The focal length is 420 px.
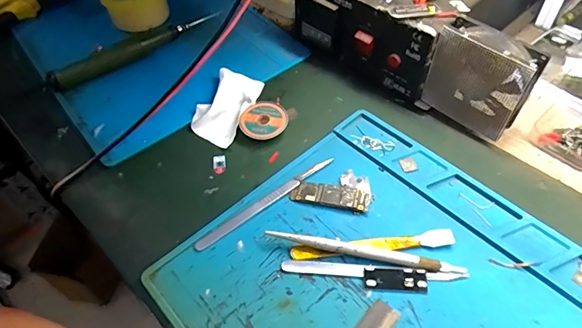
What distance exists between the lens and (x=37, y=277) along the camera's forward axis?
35.97 inches

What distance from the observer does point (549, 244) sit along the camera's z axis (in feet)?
1.00

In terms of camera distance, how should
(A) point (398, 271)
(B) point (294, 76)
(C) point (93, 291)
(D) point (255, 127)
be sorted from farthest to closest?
(C) point (93, 291) → (B) point (294, 76) → (D) point (255, 127) → (A) point (398, 271)

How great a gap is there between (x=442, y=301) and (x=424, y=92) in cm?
19.0

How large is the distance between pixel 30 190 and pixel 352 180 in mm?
1072

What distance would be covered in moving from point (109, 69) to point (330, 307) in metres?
0.34

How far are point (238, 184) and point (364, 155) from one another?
0.11 meters

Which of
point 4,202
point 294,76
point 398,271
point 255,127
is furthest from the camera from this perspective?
point 4,202

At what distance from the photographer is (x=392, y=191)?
1.125ft

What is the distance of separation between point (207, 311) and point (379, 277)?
0.12m

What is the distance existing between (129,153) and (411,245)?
261 millimetres

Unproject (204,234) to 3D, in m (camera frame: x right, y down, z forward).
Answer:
(-0.068, 0.055, 0.327)

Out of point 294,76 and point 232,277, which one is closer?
point 232,277

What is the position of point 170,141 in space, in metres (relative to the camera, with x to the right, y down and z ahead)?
(-0.114, -0.021, 0.394)

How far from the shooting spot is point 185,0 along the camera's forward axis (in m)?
0.47

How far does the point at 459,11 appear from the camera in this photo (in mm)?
352

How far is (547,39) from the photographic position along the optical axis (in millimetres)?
450

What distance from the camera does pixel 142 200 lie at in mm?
360

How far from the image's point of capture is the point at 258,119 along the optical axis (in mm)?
391

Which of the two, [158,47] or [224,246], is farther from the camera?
[158,47]

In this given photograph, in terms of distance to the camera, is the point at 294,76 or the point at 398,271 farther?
the point at 294,76

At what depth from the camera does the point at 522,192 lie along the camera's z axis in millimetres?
342

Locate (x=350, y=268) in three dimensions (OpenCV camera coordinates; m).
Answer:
(0.043, 0.076, 0.302)
